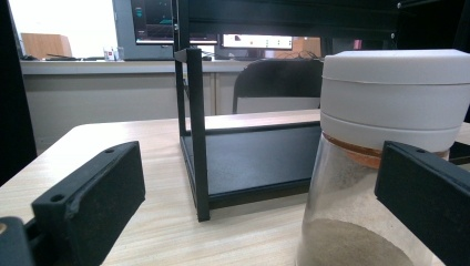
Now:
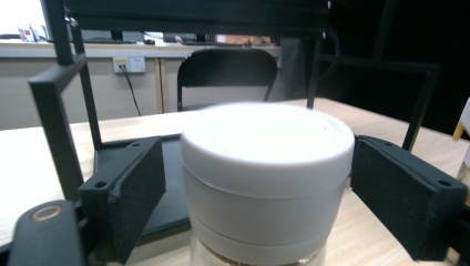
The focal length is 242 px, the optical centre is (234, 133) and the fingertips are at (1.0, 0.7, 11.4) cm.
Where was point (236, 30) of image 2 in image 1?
[304, 32]
